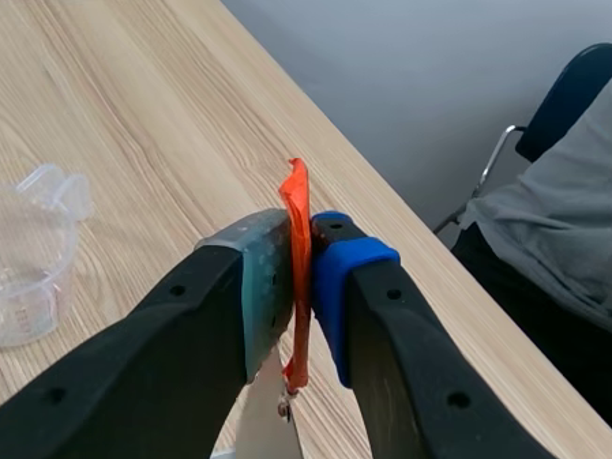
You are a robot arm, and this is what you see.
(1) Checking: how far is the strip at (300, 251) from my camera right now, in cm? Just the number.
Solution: 12
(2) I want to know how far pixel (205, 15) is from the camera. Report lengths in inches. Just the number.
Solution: 28
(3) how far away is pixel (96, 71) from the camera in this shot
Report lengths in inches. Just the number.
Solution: 24
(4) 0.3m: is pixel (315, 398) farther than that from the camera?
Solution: yep
